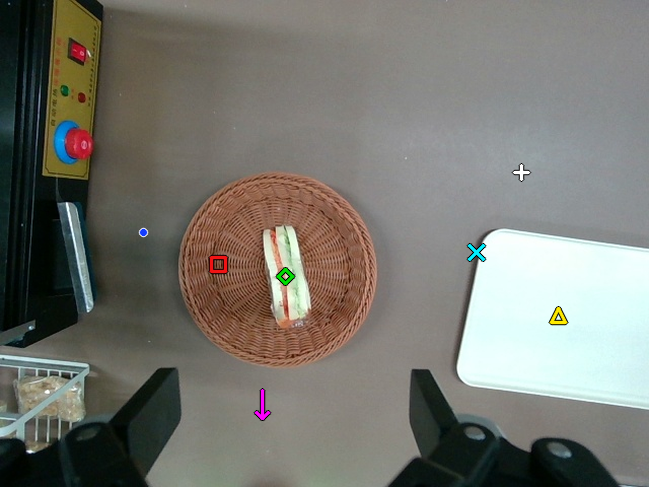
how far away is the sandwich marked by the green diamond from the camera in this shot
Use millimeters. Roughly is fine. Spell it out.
Five hundred thirty-eight millimetres.

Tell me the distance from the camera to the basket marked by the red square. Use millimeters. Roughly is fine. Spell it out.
Six hundred twenty-six millimetres.

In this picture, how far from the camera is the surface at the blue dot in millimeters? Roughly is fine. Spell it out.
Six hundred thirty millimetres.

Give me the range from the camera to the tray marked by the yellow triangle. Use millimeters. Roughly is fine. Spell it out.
Six hundred thirty-five millimetres.

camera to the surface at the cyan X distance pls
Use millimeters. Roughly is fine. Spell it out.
Six hundred twenty-four millimetres.

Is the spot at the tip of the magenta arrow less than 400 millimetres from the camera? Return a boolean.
False

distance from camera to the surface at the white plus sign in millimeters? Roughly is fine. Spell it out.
Six hundred four millimetres.

